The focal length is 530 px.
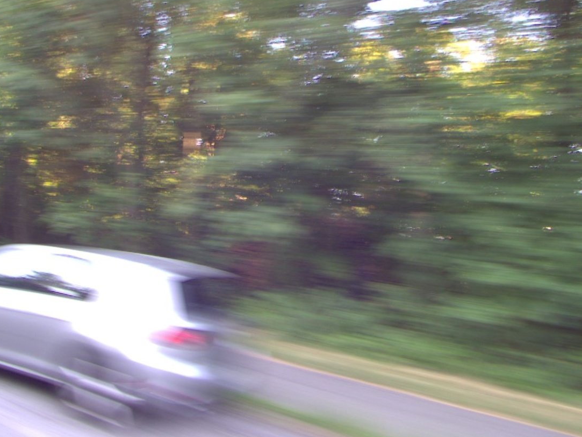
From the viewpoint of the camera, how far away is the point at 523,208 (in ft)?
25.9

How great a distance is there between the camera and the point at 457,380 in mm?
7838

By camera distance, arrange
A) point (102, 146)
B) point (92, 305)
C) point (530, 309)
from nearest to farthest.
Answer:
point (92, 305), point (530, 309), point (102, 146)

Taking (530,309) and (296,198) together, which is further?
(296,198)

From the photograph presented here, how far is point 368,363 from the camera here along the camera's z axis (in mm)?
8179

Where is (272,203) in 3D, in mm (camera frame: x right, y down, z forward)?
(-395, -281, 10738)

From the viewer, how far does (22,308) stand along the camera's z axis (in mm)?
4855

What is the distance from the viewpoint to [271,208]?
10.7m

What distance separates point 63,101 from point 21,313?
8474mm

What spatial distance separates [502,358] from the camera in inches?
332

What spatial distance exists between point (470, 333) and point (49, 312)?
6402 millimetres

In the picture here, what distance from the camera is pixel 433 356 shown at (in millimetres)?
8207

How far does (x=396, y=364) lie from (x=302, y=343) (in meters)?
1.67

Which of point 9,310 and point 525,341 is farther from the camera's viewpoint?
point 525,341

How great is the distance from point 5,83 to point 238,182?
555 cm

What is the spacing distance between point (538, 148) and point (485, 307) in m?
2.54

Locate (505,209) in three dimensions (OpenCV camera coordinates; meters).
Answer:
(3.12, -0.11, 8.09)

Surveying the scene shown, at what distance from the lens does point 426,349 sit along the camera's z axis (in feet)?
27.1

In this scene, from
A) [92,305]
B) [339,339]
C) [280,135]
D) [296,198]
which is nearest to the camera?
[92,305]

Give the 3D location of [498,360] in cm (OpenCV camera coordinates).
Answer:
(344, 230, 906)

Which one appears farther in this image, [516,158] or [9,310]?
[516,158]

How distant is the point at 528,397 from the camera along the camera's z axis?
24.5ft

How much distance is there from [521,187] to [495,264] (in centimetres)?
124
